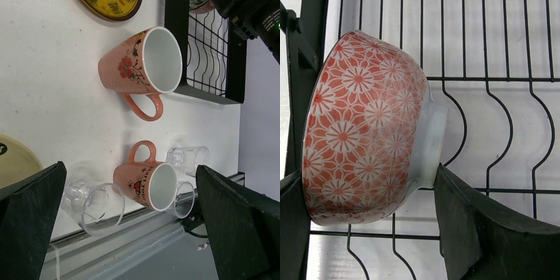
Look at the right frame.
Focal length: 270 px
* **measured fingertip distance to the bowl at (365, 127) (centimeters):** 4.4
